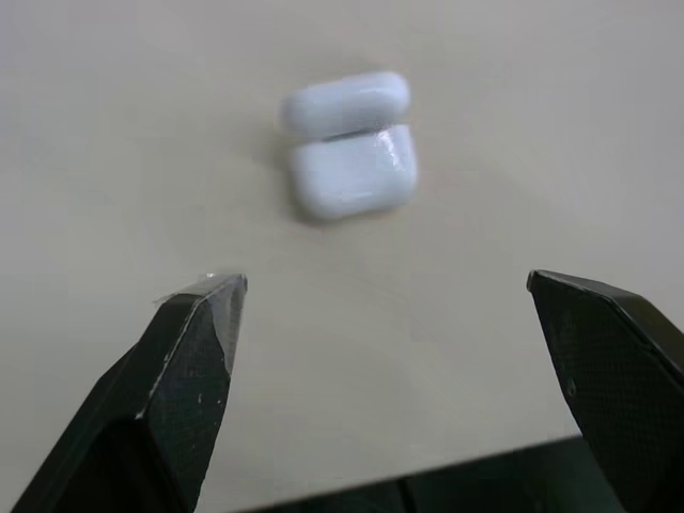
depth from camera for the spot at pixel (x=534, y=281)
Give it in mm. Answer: 99 mm.
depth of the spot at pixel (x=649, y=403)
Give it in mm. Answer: 63 mm.
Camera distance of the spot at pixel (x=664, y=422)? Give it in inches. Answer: 2.4 in.
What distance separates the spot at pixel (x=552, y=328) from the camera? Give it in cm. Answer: 9.1 cm.
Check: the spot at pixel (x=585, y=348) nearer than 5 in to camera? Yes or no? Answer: Yes.
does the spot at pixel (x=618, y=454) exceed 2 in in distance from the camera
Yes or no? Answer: Yes.
